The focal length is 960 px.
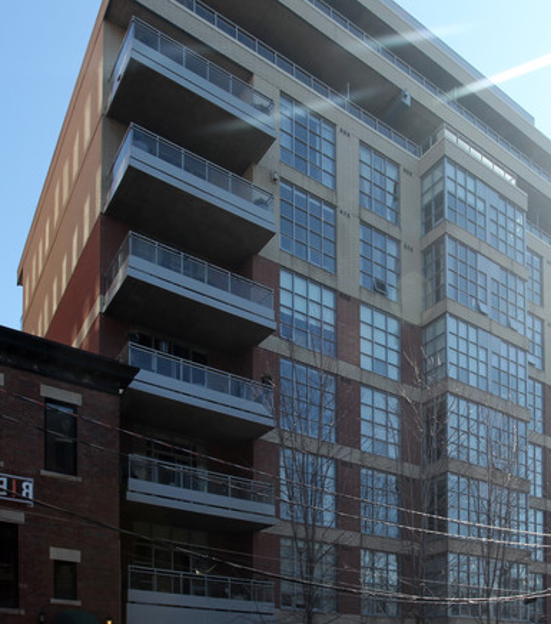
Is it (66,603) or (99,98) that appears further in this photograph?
(99,98)

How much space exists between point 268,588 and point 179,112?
1766cm

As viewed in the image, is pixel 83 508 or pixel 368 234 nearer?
pixel 83 508

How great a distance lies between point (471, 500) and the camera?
139 ft

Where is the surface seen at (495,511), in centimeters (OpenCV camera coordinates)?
(994, 900, 4296)

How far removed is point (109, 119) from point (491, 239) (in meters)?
20.7

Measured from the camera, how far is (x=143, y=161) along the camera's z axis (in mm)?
32229

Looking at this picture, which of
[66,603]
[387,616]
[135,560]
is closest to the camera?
[66,603]

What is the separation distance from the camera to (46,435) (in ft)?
85.9

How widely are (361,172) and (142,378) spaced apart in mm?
17588

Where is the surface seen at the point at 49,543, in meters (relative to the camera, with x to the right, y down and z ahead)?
(-5.84, 5.98, 25.33)

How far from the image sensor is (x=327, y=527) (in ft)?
121

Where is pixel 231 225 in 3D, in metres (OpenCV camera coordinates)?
(-1.62, -3.18, 35.52)

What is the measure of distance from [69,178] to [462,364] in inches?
761

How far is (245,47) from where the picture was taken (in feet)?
129

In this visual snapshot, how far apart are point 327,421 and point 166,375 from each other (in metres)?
9.24

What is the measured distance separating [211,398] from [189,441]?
11.8 ft

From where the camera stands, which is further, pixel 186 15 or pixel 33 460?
pixel 186 15

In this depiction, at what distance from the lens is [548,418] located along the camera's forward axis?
2010 inches

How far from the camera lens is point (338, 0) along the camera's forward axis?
4581cm

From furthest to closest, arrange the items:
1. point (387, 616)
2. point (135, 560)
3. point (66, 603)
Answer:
point (387, 616) > point (135, 560) > point (66, 603)

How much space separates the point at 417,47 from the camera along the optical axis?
49163mm

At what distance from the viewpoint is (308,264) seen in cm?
3989
